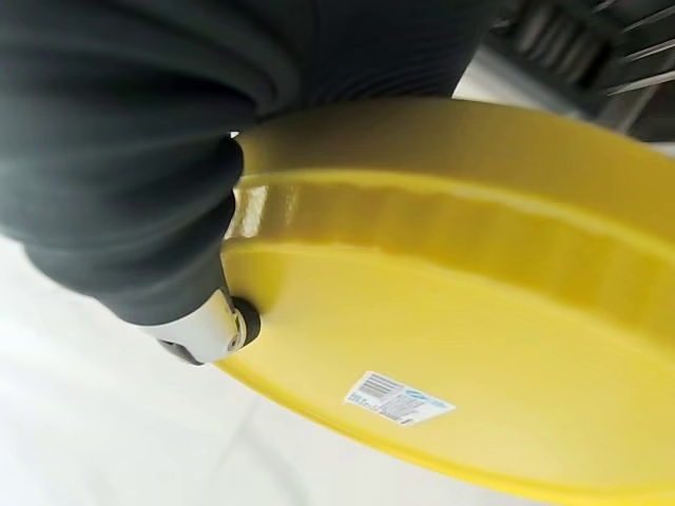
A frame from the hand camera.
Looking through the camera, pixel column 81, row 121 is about 0.041 m away.
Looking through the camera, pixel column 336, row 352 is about 0.148 m away.
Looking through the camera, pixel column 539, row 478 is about 0.180 m away.
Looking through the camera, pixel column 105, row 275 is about 0.060 m away.
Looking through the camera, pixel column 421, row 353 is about 0.132 m away.
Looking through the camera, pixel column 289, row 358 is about 0.164 m away.
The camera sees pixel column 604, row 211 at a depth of 0.057 m.
